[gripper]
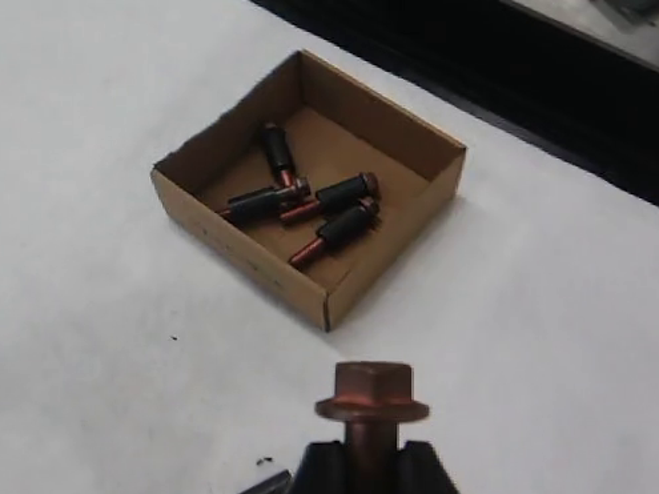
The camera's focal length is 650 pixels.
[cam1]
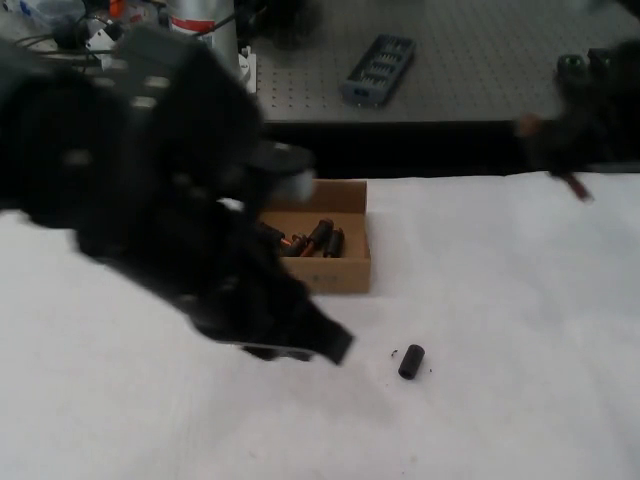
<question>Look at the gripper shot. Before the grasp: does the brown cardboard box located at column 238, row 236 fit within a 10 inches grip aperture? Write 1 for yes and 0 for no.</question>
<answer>1</answer>
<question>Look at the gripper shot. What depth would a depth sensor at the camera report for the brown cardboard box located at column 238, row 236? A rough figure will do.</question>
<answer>Estimated at 16 inches.</answer>
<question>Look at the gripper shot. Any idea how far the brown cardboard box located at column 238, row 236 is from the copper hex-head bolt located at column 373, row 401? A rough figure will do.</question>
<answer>Best guess: 12 inches.</answer>
